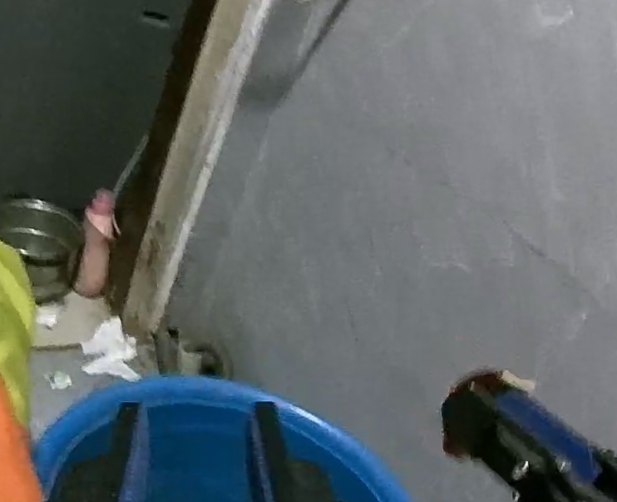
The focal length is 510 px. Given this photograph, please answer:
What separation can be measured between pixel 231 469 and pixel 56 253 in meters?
0.720

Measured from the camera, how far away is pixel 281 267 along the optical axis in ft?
2.883

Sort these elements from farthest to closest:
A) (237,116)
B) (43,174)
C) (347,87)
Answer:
(43,174) > (237,116) > (347,87)

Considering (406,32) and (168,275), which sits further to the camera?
(168,275)

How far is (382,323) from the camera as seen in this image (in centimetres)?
72.6

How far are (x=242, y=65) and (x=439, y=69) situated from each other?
1.072ft

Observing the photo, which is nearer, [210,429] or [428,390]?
[210,429]

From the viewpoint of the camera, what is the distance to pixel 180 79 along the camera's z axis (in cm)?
84.3

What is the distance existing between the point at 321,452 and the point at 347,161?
495 mm

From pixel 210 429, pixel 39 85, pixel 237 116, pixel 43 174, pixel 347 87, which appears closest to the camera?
pixel 210 429

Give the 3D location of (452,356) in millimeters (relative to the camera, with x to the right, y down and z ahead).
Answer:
(193, 132, 642)

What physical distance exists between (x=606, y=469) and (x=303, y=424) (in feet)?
0.836

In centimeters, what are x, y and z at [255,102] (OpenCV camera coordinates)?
(-8.3, -25.5, 85.2)

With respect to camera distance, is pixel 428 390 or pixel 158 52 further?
pixel 158 52

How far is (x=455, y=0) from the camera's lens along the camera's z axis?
0.627 m

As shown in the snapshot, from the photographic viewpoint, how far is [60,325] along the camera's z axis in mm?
924

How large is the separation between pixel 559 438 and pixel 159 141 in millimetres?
849

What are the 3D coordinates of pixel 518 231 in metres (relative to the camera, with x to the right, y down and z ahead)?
(0.257, -0.026, 0.583)

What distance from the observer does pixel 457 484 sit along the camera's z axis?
62.0cm

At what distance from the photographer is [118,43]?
100.0 cm

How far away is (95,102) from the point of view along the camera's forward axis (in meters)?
1.031

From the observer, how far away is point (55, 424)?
273 mm

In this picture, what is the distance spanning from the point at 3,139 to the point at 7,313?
91.1 centimetres
